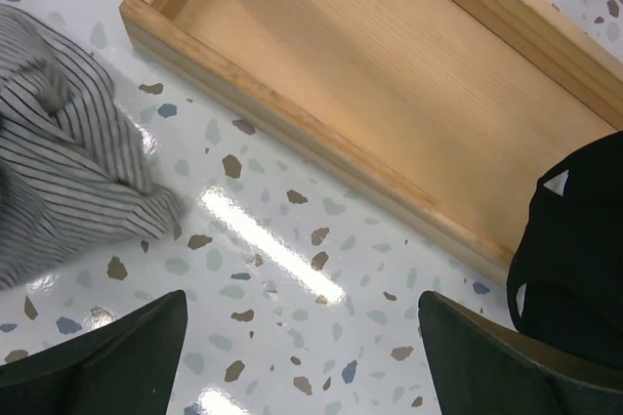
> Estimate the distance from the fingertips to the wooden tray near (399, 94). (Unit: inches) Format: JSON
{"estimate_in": 11.8}
